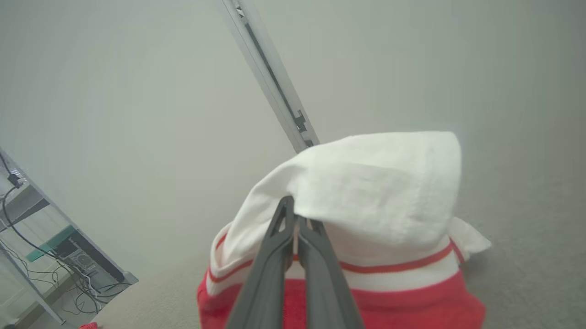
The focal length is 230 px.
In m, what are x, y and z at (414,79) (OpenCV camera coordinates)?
(0.283, -0.195, 0.515)

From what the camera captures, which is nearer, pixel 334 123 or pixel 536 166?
pixel 536 166

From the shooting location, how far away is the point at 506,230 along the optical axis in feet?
0.617

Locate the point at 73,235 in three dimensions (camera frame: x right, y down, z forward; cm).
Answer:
(-104.0, 34.3, 102.9)

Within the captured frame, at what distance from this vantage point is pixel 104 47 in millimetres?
556

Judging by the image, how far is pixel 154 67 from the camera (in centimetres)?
57.3

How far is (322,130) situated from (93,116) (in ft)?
2.165

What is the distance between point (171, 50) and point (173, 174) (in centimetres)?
35.9

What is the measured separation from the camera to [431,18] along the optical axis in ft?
1.515

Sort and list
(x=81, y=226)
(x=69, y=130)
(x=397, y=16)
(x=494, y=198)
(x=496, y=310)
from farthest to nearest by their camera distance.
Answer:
1. (x=81, y=226)
2. (x=69, y=130)
3. (x=397, y=16)
4. (x=494, y=198)
5. (x=496, y=310)

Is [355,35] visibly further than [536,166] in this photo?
Yes

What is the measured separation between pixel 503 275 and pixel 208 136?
0.640 metres

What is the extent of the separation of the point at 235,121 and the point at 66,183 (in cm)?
65.8

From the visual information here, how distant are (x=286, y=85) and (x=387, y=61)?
240mm

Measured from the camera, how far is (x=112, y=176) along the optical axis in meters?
0.721

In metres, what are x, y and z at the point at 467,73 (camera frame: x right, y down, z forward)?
(0.393, -0.201, 0.490)

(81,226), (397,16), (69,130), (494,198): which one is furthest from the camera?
(81,226)

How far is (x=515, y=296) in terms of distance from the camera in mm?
143

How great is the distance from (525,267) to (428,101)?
46.1 centimetres

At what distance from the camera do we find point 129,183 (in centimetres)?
72.6

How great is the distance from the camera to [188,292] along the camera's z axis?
1.152 ft

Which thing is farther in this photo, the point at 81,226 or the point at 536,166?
the point at 81,226

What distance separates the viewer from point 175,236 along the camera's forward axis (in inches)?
31.92
